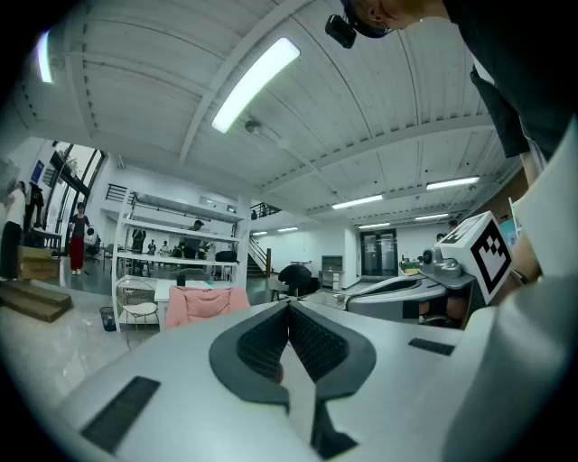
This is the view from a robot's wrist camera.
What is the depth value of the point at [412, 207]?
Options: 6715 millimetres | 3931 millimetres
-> 3931 millimetres
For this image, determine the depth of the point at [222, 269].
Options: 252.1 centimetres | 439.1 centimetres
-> 439.1 centimetres
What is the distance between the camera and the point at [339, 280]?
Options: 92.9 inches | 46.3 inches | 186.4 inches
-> 186.4 inches
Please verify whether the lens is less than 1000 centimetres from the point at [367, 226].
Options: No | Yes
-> Yes
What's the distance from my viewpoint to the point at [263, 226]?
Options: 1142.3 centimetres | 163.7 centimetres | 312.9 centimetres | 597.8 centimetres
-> 597.8 centimetres
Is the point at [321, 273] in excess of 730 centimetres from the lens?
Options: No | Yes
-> No
